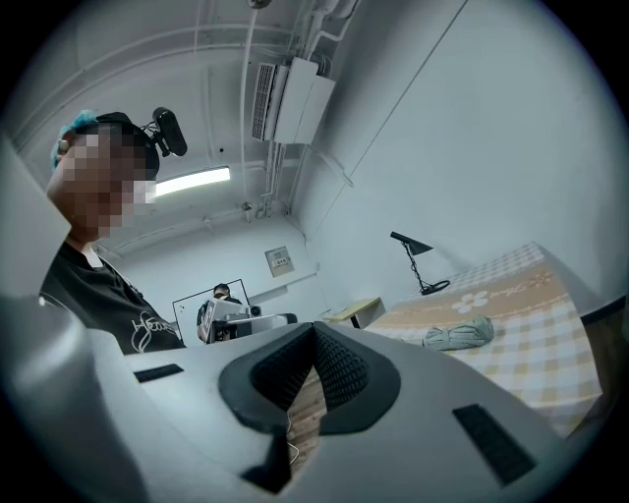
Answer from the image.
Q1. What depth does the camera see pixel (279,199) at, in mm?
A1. 3037 millimeters

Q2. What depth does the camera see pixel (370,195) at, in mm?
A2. 1479 millimeters

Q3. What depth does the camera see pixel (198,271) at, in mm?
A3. 2285 millimeters

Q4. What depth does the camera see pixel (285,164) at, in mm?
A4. 2342 millimeters

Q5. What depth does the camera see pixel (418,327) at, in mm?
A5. 553 millimeters

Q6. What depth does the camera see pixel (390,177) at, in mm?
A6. 1203 millimeters

